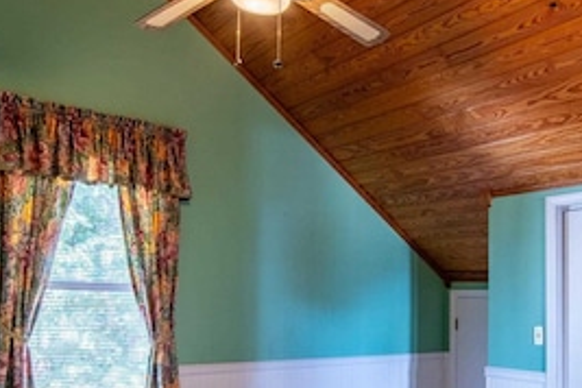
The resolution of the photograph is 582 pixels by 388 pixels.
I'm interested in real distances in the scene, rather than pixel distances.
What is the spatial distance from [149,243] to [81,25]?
1256mm

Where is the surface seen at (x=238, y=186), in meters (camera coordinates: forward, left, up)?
(4.40, 0.32, 0.03)

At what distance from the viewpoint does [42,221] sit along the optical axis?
365cm

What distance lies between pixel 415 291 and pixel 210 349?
1.80 metres

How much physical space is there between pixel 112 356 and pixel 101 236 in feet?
2.27

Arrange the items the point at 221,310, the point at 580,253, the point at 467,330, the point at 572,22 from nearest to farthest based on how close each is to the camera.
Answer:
the point at 572,22 < the point at 580,253 < the point at 221,310 < the point at 467,330

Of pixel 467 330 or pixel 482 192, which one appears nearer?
pixel 482 192

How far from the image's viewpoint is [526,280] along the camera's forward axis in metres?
3.71

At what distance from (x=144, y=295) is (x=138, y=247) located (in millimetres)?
280

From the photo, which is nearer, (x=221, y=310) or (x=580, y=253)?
(x=580, y=253)

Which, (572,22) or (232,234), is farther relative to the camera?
(232,234)

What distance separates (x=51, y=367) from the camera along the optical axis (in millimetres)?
3663

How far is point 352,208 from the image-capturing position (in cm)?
485

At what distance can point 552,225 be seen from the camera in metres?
3.59

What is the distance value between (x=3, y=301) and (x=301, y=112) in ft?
6.96

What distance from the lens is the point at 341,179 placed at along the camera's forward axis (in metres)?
4.82

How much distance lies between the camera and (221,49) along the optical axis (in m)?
4.41

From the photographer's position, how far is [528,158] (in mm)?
3508

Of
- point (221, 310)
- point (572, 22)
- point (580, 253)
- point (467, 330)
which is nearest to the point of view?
point (572, 22)

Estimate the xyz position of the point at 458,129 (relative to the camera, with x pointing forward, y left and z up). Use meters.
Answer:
(3.61, -0.95, 0.35)

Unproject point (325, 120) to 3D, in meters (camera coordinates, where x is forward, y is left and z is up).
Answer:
(4.38, -0.25, 0.46)

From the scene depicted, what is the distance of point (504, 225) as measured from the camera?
3.91 metres

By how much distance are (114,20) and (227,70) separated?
0.73 m
